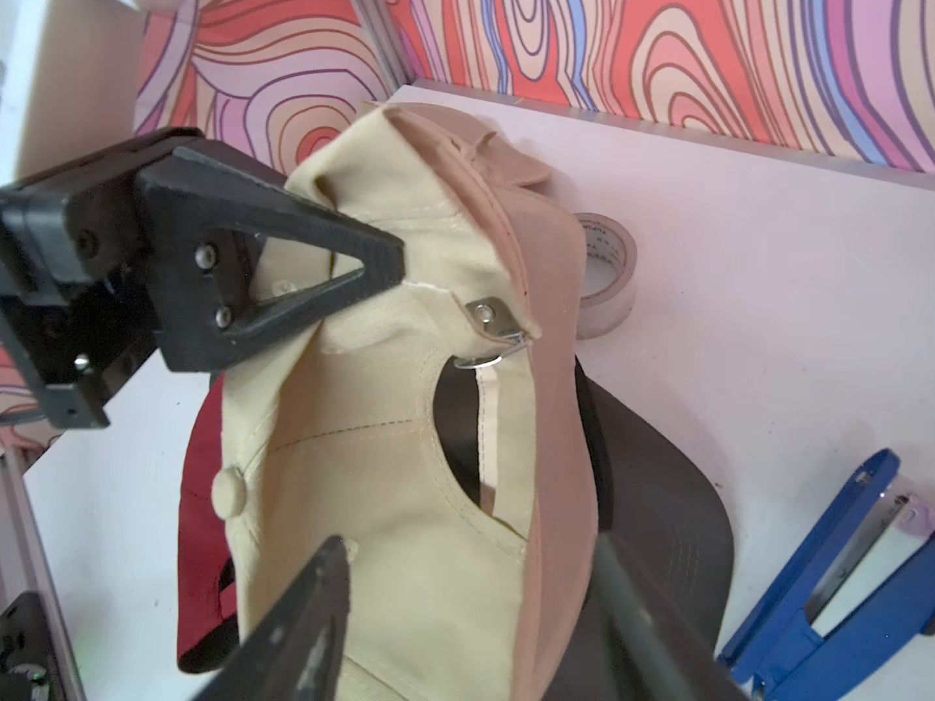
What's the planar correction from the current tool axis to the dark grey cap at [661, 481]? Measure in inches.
4.6 to the right / 5.1 down
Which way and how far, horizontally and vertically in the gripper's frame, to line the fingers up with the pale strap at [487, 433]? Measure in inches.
0.1 to the right / 1.5 down
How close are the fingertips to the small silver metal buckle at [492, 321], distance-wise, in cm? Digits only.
7.9
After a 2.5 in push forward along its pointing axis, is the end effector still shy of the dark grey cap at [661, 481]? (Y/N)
Y
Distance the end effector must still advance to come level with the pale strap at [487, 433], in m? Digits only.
0.080
